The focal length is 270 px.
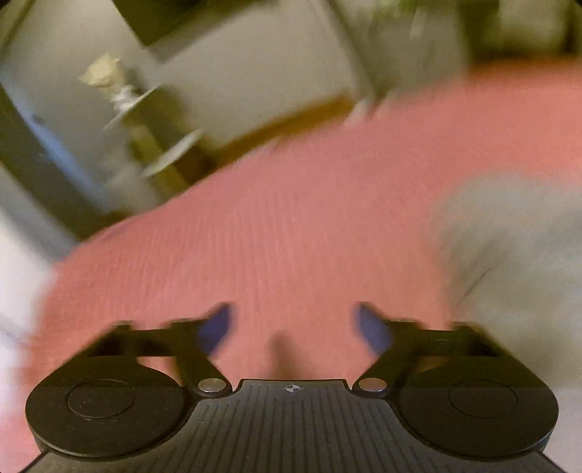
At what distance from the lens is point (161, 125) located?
60.64 inches

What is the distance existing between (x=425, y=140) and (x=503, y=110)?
0.112m

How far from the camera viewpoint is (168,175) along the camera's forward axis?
1.485 m

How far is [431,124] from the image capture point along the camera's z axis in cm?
24.3

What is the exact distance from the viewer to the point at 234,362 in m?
0.196

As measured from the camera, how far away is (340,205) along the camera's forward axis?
0.235m

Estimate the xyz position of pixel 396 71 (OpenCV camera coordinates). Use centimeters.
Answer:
(44.2, -72.6, 94.1)

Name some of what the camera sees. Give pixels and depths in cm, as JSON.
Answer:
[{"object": "pants", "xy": [509, 237], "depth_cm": 14.3}, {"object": "bed", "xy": [291, 226], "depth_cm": 24.7}]

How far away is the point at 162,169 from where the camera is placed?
143.2cm

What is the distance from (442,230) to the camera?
173mm

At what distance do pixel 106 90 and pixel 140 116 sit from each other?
1.144 ft

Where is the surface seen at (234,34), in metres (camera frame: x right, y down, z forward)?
(-0.317, -1.145, 1.166)

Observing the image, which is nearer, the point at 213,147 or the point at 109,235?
the point at 109,235

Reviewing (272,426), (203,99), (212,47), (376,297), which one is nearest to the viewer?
(272,426)

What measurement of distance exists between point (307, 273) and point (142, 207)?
1826 mm

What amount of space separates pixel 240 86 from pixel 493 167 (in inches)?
61.30

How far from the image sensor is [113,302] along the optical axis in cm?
33.1

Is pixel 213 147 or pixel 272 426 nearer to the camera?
pixel 272 426
